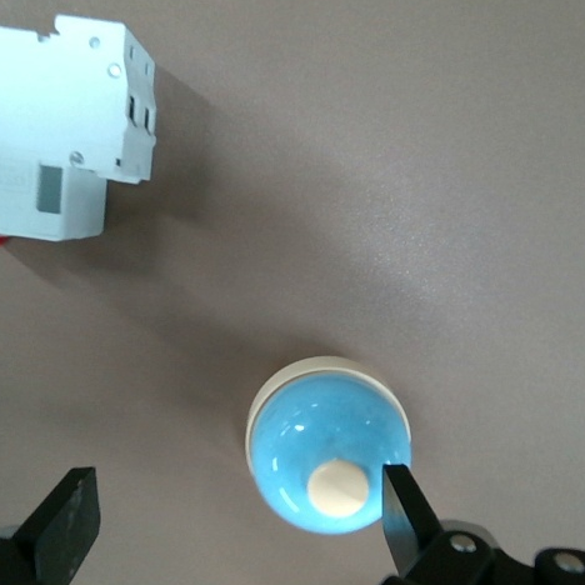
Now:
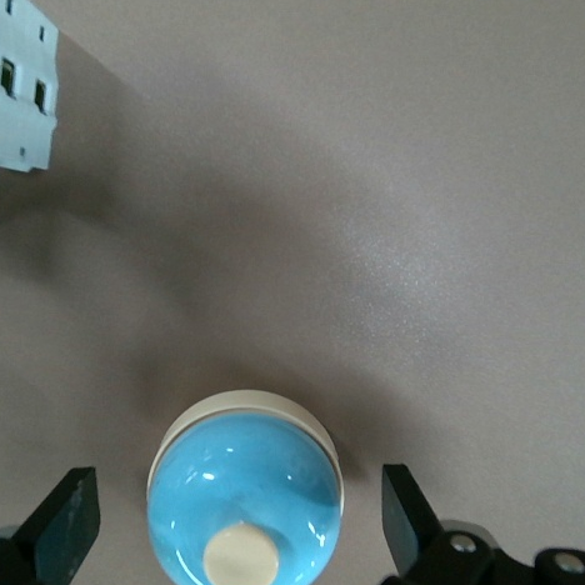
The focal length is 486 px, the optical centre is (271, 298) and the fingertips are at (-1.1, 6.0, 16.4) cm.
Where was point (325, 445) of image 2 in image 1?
[391, 395]
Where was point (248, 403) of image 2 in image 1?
[326, 366]
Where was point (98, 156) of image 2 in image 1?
[190, 166]
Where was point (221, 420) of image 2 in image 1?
[305, 382]
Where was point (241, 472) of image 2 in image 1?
[328, 421]
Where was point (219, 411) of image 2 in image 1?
[303, 374]
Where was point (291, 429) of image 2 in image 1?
[363, 384]
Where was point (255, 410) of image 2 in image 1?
[333, 372]
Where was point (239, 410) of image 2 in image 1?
[319, 372]
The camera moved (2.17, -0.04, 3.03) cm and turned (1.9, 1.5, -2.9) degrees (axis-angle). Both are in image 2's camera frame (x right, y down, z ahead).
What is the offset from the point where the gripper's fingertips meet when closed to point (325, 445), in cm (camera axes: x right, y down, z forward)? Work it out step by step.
Match in image 1: (391, 395)
Lens distortion: small
With the camera's turn undone = (391, 395) rotated by (-1.9, -1.5, 2.9) degrees = (373, 417)
Parallax in x = 373 - 325 = 48 px
Pixels from centre = 373 - 271 = 102 px
Depth = (focal length * move right - pixels from centre * move ahead) / parallax = (486 * 2.17 - 102 * 3.03) / 48 = (1054.62 - 309.06) / 48 = 745.56 / 48 = 15.5 cm
Right of the camera = (x - centre x) * depth / focal length = (325 - 271) * 15.5 / 486 = 1.7 cm
Down from the camera = (y - centre y) * depth / focal length = (445 - 298) * 15.5 / 486 = 4.7 cm
From the fingertips = (right, down, depth) - fingertips = (1.7, 4.7, 15.5) - (-1.1, 6.0, 16.4) = (2.8, -1.3, -0.9) cm
Would the fingertips close on that exact spot? maybe
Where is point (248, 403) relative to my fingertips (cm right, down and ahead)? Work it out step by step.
Match in image 1: (326, 366)
Lens distortion: small
With the camera's turn undone = (326, 366) rotated by (-1.9, -1.5, 2.9) degrees = (309, 385)
Parallax in x = 309 - 248 = 61 px
Pixels from centre = 309 - 271 = 38 px
Depth = (focal length * move right - pixels from centre * move ahead) / parallax = (486 * 2.17 - 38 * 3.03) / 61 = (1054.62 - 115.14) / 61 = 939.48 / 61 = 15.4 cm
Right of the camera = (x - centre x) * depth / focal length = (248 - 271) * 15.4 / 486 = -0.7 cm
Down from the camera = (y - centre y) * depth / focal length = (403 - 298) * 15.4 / 486 = 3.3 cm
From the fingertips = (right, down, depth) - fingertips = (-0.7, 3.3, 15.4) - (-1.1, 6.0, 16.4) = (0.4, -2.7, -1.0) cm
Would the fingertips close on that exact spot? no
